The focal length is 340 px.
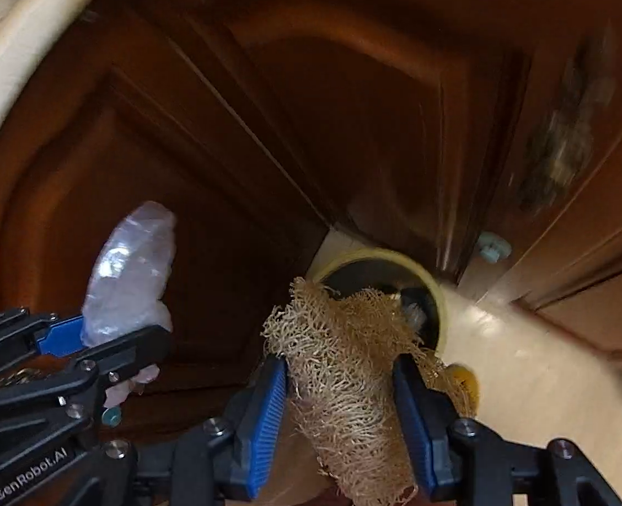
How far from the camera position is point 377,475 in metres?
0.104

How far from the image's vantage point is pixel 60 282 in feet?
0.852

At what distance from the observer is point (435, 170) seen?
0.834ft

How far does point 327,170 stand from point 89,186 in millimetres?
277

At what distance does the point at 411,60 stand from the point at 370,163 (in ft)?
0.560

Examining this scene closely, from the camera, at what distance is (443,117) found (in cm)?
18.1

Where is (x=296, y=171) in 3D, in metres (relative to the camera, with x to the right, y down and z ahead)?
(-0.022, -0.120, 0.491)

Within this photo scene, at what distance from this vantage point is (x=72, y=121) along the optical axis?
215 millimetres

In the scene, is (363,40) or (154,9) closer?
(363,40)

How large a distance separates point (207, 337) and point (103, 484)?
50.6 centimetres

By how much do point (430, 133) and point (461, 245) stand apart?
0.214 metres

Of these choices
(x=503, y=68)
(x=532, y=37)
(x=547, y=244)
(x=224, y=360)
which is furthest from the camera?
(x=224, y=360)

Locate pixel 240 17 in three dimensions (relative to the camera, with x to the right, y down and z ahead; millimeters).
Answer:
(-49, -154, 179)

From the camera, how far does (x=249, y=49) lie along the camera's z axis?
0.713 feet

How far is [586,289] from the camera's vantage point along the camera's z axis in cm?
29.3

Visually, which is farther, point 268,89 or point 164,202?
point 164,202

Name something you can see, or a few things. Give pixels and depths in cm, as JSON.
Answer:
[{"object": "loofah scrubber", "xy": [355, 375], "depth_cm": 11.0}, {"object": "round yellow-rimmed bin", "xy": [440, 306], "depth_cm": 46.7}, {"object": "brown cabinet doors", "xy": [228, 116], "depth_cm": 37.2}]

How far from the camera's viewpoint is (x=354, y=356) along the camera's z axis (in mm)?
112
